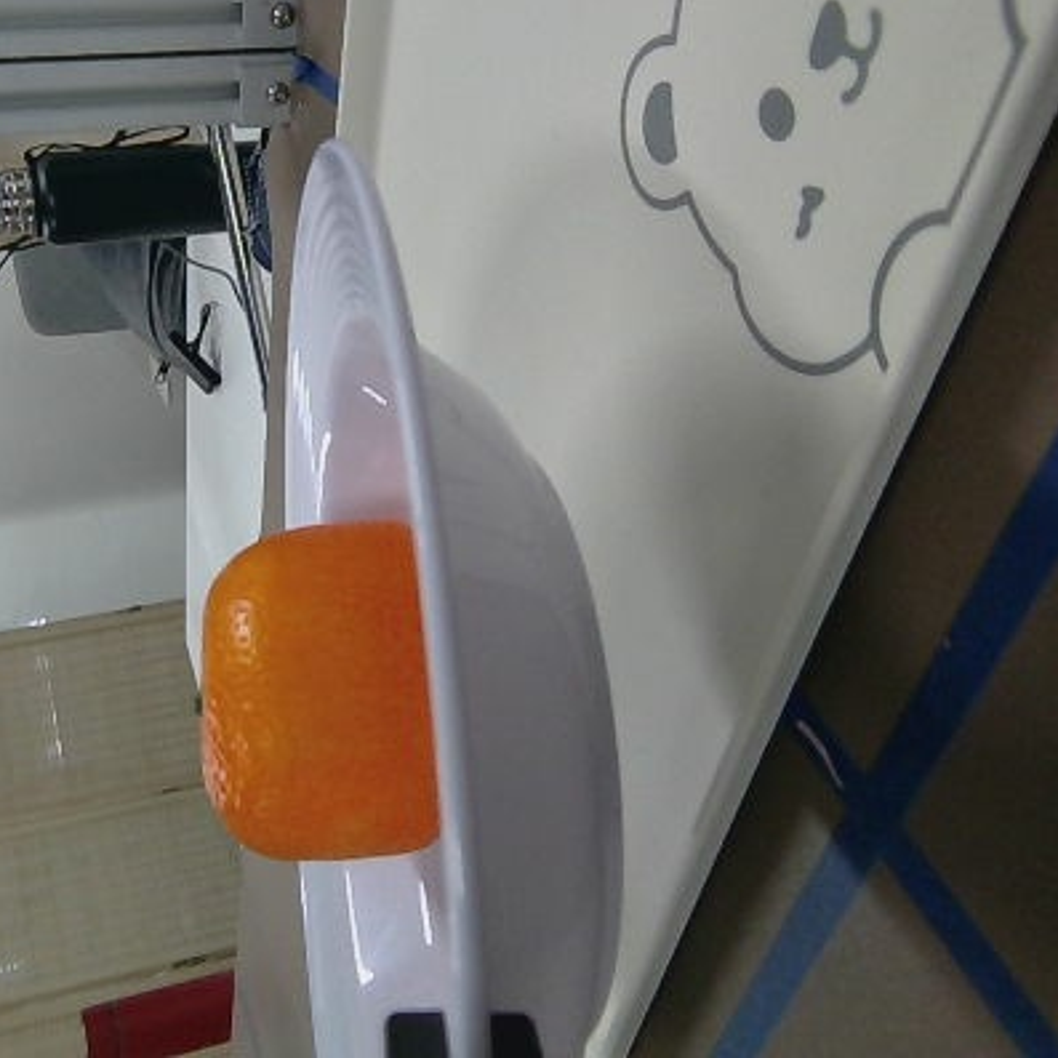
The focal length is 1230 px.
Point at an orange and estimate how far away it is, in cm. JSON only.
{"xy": [315, 710], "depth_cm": 18.8}
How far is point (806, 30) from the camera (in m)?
0.214
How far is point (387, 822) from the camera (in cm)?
19.1
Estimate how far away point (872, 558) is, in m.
0.216
